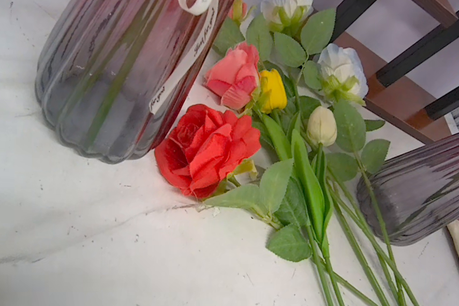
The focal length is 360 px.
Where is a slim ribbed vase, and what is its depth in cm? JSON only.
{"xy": [432, 183], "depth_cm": 40.0}
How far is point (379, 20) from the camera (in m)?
0.659
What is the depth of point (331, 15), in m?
0.478
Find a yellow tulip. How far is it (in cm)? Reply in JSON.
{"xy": [272, 87], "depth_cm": 39.2}
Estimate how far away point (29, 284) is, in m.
0.215
